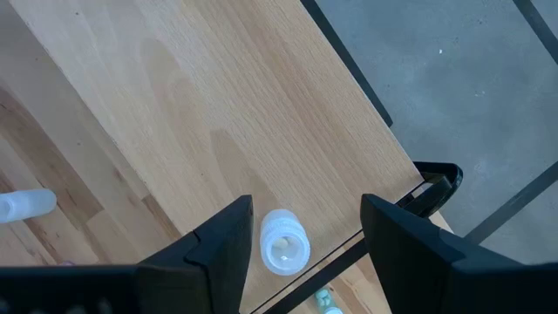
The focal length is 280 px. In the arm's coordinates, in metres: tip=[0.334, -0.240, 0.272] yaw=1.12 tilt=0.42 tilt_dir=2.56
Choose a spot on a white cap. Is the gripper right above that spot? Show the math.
White cap: at (285, 256)
Where the gripper would land: (288, 188)
Gap right in the image ≈ -0.007 m
Gap up in the image ≈ -0.041 m
Image right, in the arm's axes = (cos(yaw), sin(yaw)) = (cos(1.12), sin(1.12)) = (0.436, 0.900)
Image up, in the arm's axes = (-sin(yaw), cos(yaw)) = (-0.900, 0.436)
Move = gap right × image right + gap up × image up = -0.007 × (0.436, 0.900) + (-0.041) × (-0.900, 0.436) = (0.034, -0.024) m
Goal = tip + move = (0.334, -0.240) + (0.034, -0.024) = (0.368, -0.264) m
Length of the move = √(0.034² + (-0.024)²) = 0.042 m
Lined up (within 0.02 m)? 0.042 ≥ 0.02, so no
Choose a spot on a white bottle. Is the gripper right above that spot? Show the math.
White bottle: at (23, 204)
Where the gripper would land: (288, 188)
Gap right in the image ≈ -0.291 m
Gap up in the image ≈ -0.022 m
Image right, in the arm's axes = (cos(yaw), sin(yaw)) = (cos(1.12), sin(1.12)) = (0.436, 0.900)
Image up, in the arm's axes = (-sin(yaw), cos(yaw)) = (-0.900, 0.436)
Move = gap right × image right + gap up × image up = -0.291 × (0.436, 0.900) + (-0.022) × (-0.900, 0.436) = (-0.107, -0.271) m
Goal = tip + move = (0.334, -0.240) + (-0.107, -0.271) = (0.227, -0.511) m
Length of the move = √((-0.107)² + (-0.271)²) = 0.291 m
Lined up (within 0.02 m)? 0.291 ≥ 0.02, so no
